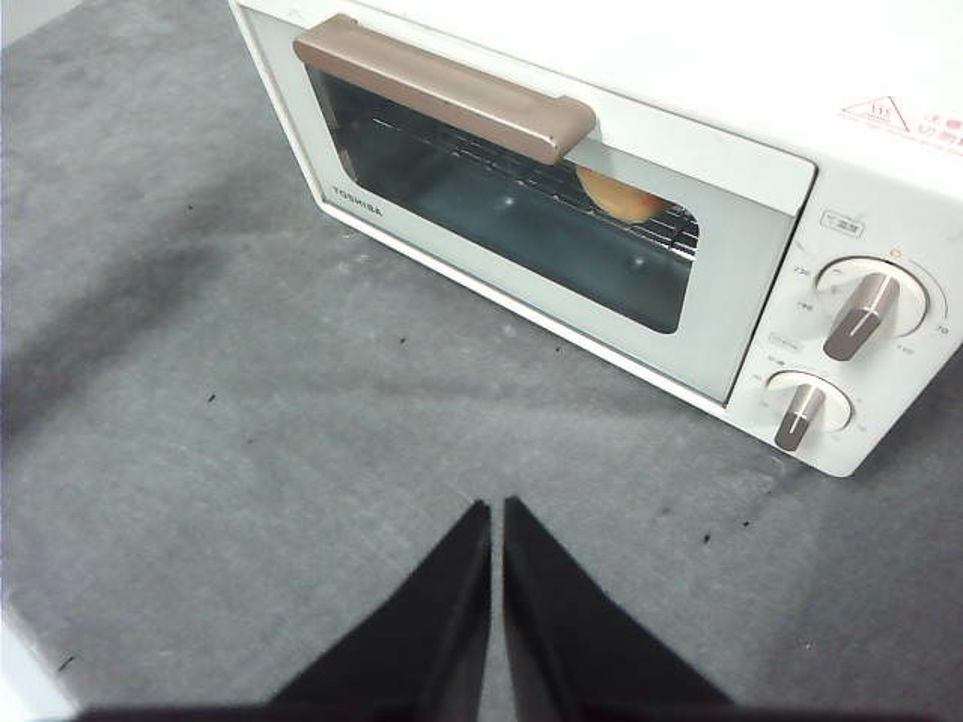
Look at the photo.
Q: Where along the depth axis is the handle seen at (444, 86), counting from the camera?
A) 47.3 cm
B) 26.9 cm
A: B
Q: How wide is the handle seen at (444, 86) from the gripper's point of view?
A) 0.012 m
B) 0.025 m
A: B
